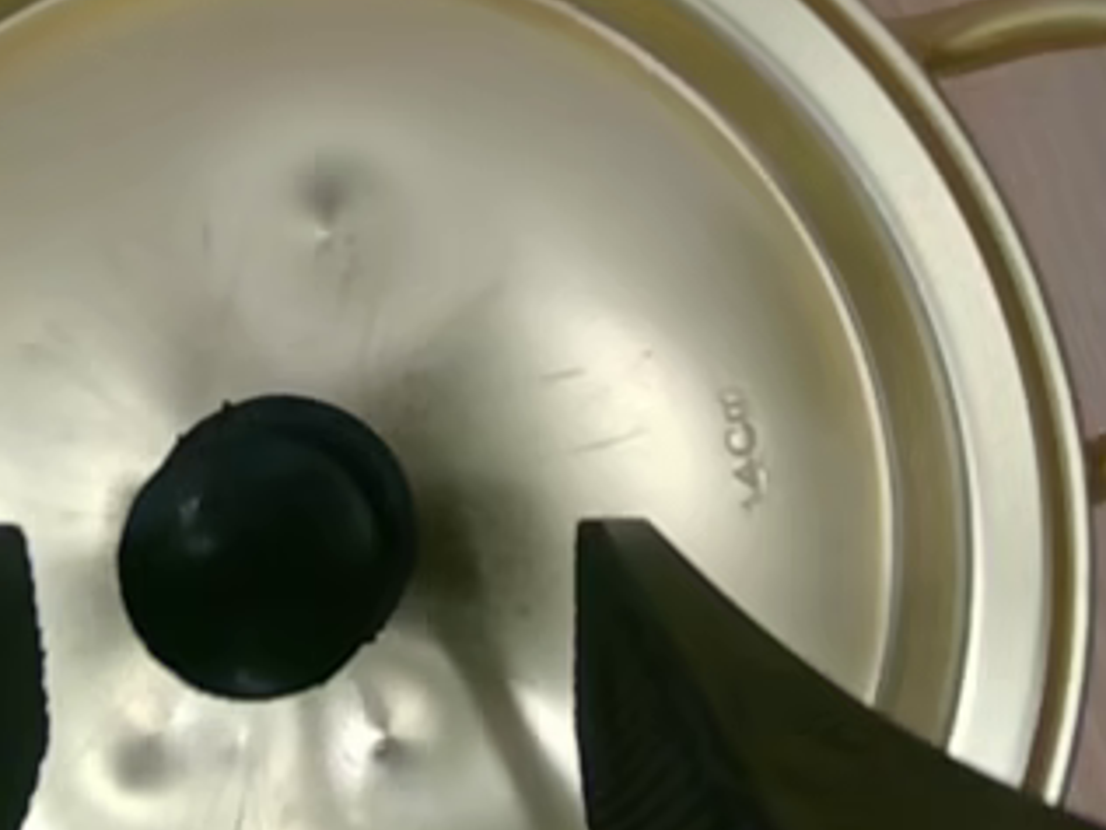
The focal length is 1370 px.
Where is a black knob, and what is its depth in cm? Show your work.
Position in the image: (267, 544)
Opposite edges: (172, 452), (365, 645)
Size in pixels = √((365 − 172)² + (645 − 452)²) = 273 px
Actual size ≈ 2.4 cm
Depth = focal length × actual size ÷ size in pixels = 1370 × 2.4 ÷ 273 = 12.0 cm
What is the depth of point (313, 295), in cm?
14.9
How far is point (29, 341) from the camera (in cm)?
15.2
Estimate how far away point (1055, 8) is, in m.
0.140
